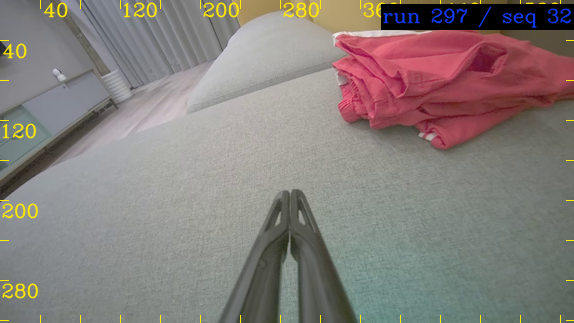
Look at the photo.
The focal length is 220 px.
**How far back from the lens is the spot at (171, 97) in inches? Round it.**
90

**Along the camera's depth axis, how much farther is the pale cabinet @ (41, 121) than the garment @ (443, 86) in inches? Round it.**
63

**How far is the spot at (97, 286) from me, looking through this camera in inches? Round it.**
7

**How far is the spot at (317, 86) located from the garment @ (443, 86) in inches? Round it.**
8

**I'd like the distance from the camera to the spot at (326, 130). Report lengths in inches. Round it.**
9

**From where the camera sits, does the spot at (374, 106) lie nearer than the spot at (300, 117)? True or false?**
true

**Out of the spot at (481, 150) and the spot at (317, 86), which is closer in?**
spot at (481, 150)

